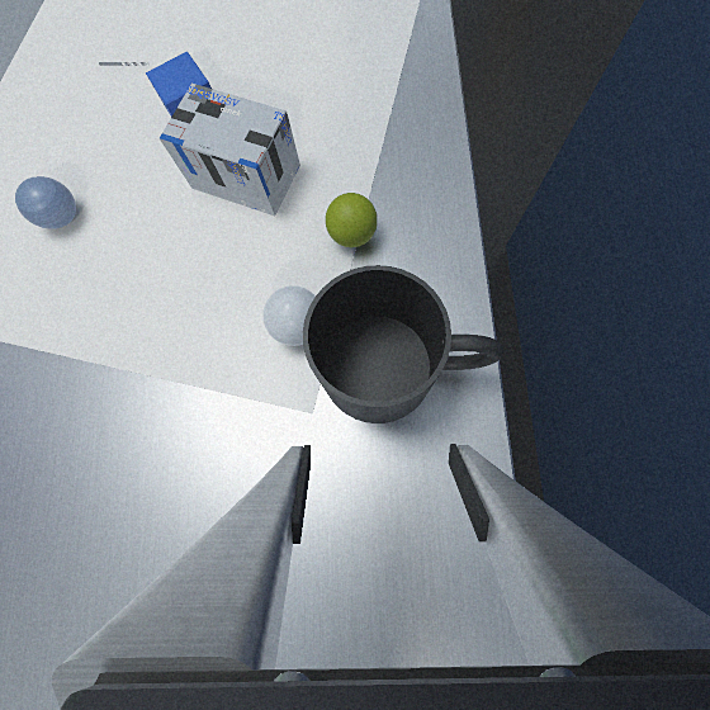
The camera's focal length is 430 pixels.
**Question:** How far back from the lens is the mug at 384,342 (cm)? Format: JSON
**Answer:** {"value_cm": 31.8}

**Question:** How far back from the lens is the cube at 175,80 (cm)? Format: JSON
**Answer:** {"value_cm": 34.8}

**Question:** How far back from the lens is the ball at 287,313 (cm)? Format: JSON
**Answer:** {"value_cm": 28.7}

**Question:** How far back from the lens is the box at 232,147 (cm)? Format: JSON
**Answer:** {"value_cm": 30.4}

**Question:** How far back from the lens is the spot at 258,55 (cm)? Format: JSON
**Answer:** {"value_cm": 40.1}

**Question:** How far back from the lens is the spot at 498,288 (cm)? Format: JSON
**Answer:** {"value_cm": 109.8}

